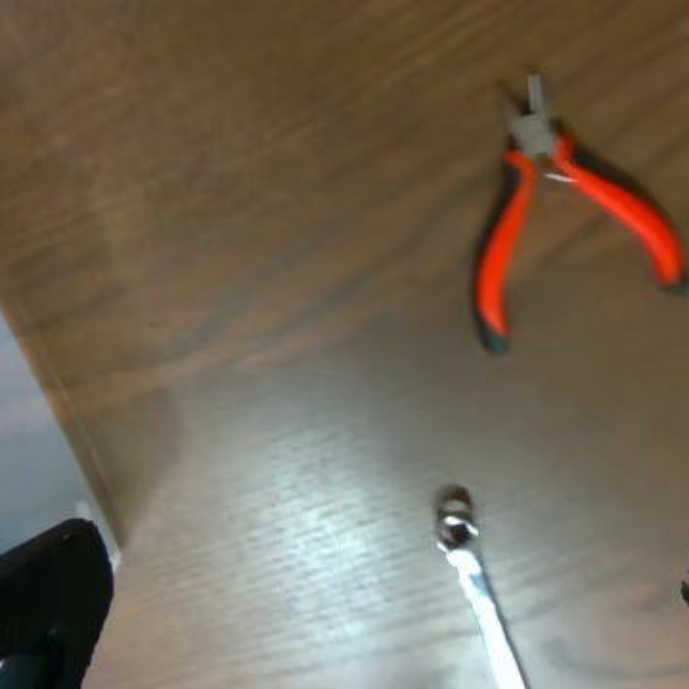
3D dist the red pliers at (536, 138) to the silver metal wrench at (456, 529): 7.0 in
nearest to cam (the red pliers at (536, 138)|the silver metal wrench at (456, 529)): the red pliers
